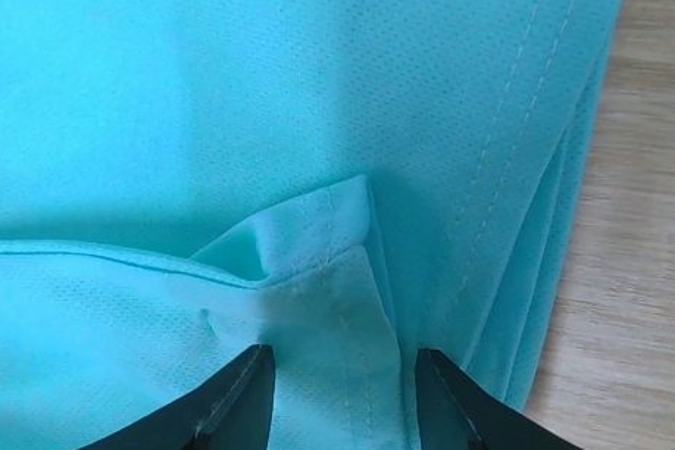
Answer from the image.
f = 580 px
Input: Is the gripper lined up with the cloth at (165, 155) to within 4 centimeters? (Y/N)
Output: N
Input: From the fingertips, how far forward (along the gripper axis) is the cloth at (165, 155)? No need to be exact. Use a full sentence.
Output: Along the tool axis, the cloth at (165, 155) sits beyond the tool tip by 4 centimeters.
